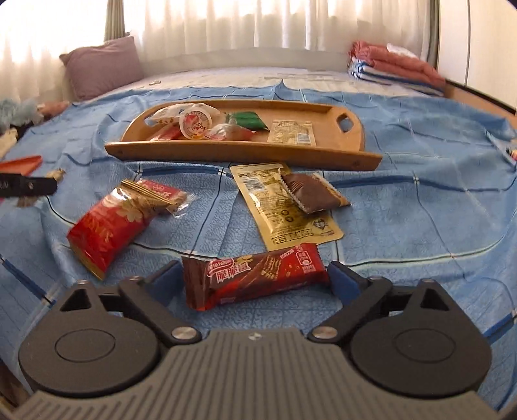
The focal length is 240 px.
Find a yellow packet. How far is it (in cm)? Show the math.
Location: (286, 131)
Edge pixels: (270, 130), (313, 133)
Size in the image = sqrt((313 - 270)^2 + (133 - 130)^2) = 43 px
Physical size ≈ 6.4 cm
Depth = focal length * physical size / size in the image = 240 * 6.4 / 43 = 35.7 cm
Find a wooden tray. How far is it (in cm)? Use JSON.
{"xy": [338, 151], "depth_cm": 26.1}
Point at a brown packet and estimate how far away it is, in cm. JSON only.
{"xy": [311, 191], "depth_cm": 19.9}
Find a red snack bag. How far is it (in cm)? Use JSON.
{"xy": [110, 225], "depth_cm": 15.2}
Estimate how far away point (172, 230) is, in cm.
18.9
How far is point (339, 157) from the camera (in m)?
0.262
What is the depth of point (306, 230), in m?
0.187
